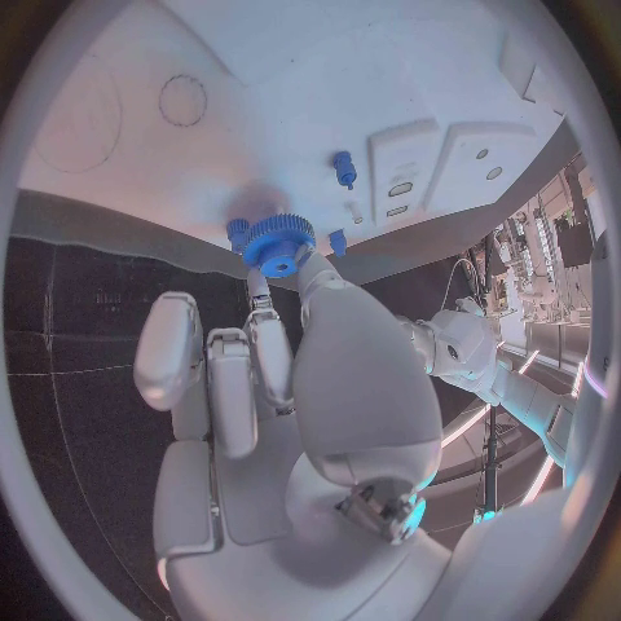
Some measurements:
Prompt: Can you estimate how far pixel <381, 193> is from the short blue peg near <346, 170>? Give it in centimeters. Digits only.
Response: 5.7

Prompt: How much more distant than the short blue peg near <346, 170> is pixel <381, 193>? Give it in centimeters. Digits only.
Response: 3.7

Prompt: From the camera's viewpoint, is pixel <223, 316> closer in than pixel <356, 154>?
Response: no

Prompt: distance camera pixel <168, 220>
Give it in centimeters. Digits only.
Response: 11.2

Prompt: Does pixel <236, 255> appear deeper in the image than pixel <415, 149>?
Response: yes

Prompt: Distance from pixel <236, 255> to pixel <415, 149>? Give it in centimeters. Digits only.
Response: 21.3

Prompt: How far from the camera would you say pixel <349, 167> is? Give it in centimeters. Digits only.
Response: 10.2

